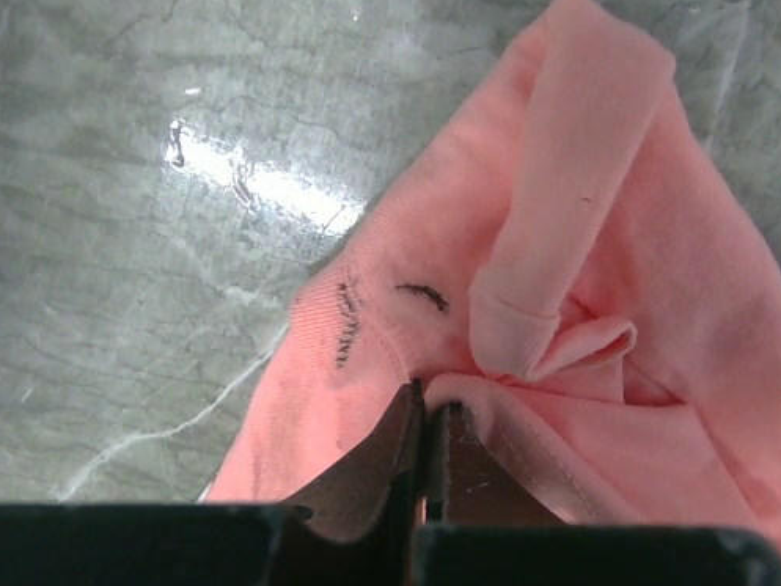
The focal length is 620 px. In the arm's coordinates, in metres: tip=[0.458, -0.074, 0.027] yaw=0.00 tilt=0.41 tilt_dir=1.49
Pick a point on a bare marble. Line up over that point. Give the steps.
Bare marble: pixel (187, 115)
Spot straight below the gripper: (436, 371)
Offset right in the picture ≈ -0.053 m
Offset up in the picture ≈ 0.064 m
Picture right, in the arm's axes = (cos(yaw), sin(yaw)) = (cos(0.00), sin(0.00)) = (1.000, 0.000)
Picture up, in the arm's axes = (-sin(yaw), cos(yaw)) = (0.000, 1.000)
Move = offset right · picture right + offset up · picture up = -0.053 · (1.000, 0.000) + 0.064 · (0.000, 1.000) = (-0.053, 0.064) m
Target = tip + move = (0.458, -0.074) + (-0.053, 0.064) = (0.405, -0.010) m
Distance to move = √((-0.053)² + 0.064²) = 0.083 m
Lined up before moving (within 0.02 m)? 0.083 ≥ 0.02, so no
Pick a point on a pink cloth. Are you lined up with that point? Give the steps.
Pink cloth: pixel (624, 343)
Spot straight below the gripper: (436, 371)
Offset right in the picture ≈ 0.043 m
Offset up in the picture ≈ 0.016 m
Picture right, in the arm's axes = (cos(yaw), sin(yaw)) = (cos(0.00), sin(0.00)) = (1.000, 0.000)
Picture up, in the arm's axes = (-sin(yaw), cos(yaw)) = (0.000, 1.000)
Move = offset right · picture right + offset up · picture up = 0.043 · (1.000, 0.000) + 0.016 · (0.000, 1.000) = (0.043, 0.016) m
Target = tip + move = (0.458, -0.074) + (0.043, 0.016) = (0.501, -0.058) m
Distance to move = √(0.043² + 0.016²) = 0.046 m
Lined up (within 0.02 m)? 0.046 ≥ 0.02, so no
